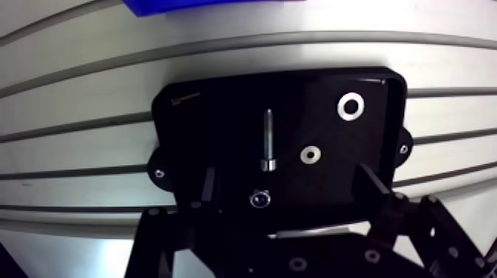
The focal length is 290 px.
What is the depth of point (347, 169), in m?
0.24
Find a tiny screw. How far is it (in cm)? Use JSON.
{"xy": [186, 96], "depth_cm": 20.7}
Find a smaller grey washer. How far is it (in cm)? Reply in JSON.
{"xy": [310, 154], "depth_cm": 23.6}
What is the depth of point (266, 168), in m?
0.23
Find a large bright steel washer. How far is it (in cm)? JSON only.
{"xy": [350, 107], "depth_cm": 21.6}
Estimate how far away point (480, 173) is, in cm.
25.8
